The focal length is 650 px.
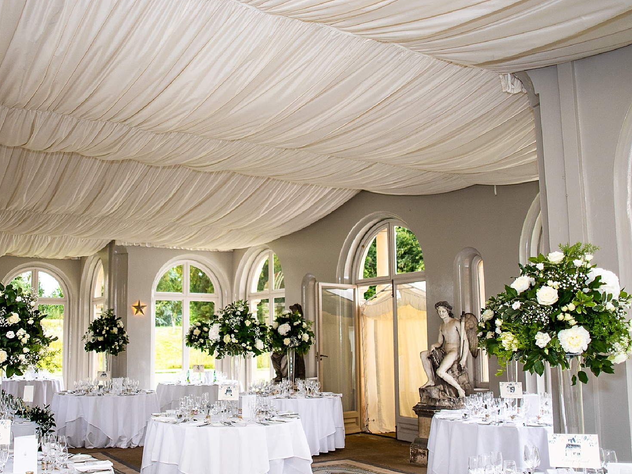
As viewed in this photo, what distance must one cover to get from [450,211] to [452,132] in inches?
136

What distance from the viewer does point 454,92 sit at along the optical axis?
5.50m

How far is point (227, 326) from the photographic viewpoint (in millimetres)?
9292

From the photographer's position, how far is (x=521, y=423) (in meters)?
5.86

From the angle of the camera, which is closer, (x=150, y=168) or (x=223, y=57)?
(x=223, y=57)

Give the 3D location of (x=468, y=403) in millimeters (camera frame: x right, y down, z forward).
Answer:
(1524, 1683, 6692)

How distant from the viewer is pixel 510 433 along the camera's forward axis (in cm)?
563

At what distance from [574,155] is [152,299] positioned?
1077 cm

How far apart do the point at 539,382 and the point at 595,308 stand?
534 centimetres

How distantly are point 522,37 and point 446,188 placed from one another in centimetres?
474

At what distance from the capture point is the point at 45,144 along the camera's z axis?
20.2ft

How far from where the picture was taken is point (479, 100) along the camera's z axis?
5702mm

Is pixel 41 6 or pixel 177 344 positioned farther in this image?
pixel 177 344

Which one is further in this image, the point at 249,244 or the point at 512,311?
the point at 249,244

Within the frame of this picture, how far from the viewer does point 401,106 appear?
5596 mm

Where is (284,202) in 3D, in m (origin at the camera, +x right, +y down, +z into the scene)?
(-0.52, -0.56, 10.59)

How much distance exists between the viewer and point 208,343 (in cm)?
956

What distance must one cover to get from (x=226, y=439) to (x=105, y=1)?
3.74 metres

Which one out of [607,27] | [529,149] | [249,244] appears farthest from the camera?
[249,244]

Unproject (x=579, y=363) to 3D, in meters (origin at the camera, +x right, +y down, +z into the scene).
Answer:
(1.41, 0.68, 3.65)

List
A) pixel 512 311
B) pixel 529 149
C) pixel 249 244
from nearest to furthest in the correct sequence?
pixel 512 311, pixel 529 149, pixel 249 244

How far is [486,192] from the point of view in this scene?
9179 mm

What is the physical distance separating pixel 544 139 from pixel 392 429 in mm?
6856
